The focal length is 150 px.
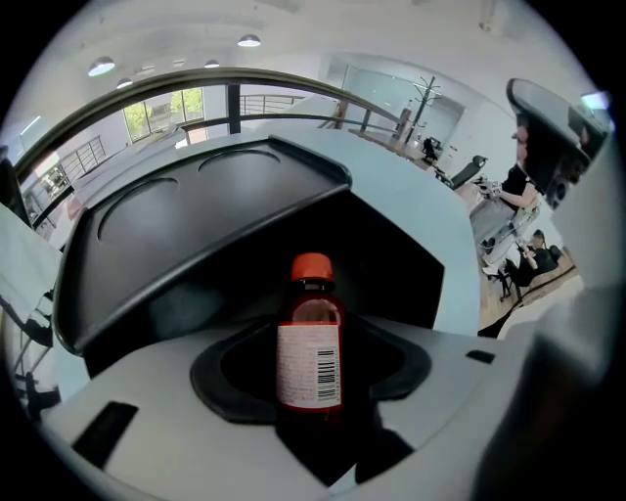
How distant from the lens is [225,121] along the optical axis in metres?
0.536

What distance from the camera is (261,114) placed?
2.140 feet

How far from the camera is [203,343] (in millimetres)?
70

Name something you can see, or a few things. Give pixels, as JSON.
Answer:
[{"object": "small bottle", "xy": [309, 342]}]

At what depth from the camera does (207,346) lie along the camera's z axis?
2.72 inches
